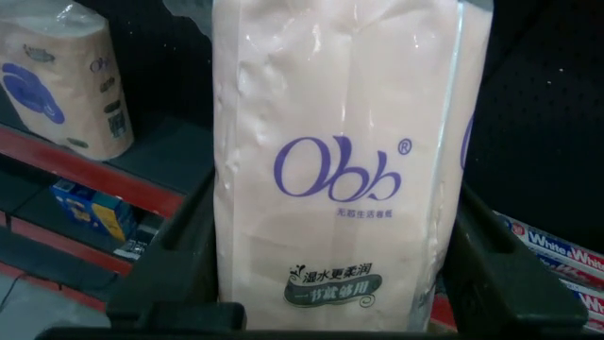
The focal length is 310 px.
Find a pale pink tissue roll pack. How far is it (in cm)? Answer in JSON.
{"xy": [346, 76], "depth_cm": 6.6}
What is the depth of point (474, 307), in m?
0.08
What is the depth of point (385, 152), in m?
0.07
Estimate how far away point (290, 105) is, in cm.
6.9
